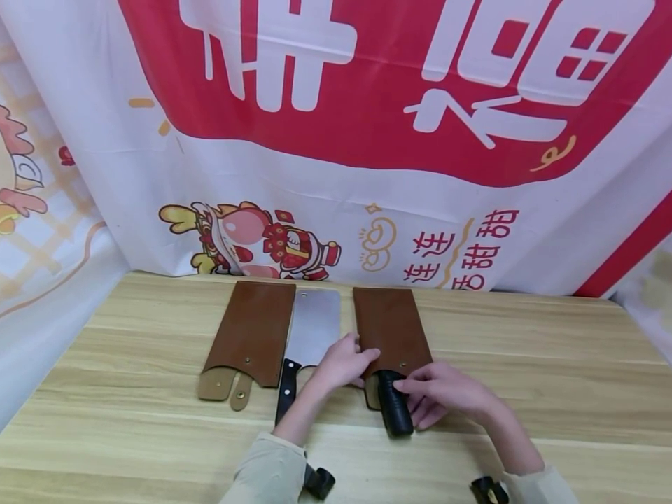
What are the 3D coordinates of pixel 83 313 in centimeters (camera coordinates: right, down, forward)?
(-44.1, 12.0, 58.3)

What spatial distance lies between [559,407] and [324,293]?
430mm

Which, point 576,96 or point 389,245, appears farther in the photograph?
point 389,245

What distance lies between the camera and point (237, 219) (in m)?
0.584

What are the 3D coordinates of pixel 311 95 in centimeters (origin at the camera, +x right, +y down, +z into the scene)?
(-3.1, -22.0, 42.5)

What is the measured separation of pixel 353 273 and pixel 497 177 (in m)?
0.314

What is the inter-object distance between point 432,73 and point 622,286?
61.7 cm

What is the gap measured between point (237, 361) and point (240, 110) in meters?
0.415

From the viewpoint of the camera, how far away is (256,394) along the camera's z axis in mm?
502

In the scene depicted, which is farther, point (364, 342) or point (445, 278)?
point (445, 278)

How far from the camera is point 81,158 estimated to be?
50.6cm

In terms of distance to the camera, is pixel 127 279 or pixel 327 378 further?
pixel 127 279

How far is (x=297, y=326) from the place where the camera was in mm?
604

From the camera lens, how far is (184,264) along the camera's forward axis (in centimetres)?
68.5

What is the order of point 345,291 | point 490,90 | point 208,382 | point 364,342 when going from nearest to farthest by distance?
1. point 490,90
2. point 208,382
3. point 364,342
4. point 345,291

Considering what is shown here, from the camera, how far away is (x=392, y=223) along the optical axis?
0.575m

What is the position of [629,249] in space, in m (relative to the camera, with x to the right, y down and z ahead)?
(0.539, -0.004, 0.626)

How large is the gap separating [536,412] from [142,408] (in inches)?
22.85

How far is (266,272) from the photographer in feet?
2.264

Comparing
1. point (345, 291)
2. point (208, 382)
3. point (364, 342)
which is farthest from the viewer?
point (345, 291)

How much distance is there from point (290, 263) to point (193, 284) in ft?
0.654

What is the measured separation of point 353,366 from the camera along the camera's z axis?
1.460 feet

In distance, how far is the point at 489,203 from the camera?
21.49 inches
